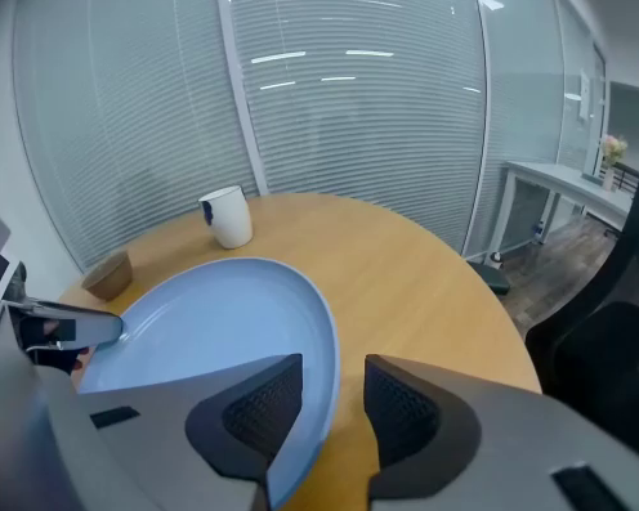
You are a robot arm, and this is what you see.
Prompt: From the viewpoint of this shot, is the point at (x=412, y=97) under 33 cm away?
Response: no

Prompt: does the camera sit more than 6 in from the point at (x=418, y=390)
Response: no

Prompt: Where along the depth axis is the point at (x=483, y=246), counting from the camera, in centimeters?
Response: about 111.1 cm

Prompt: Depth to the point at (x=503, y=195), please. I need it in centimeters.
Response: about 89.6 cm

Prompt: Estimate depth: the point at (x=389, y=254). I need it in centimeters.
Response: about 23.9 cm

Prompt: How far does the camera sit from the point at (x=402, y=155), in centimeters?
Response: about 70.0 cm

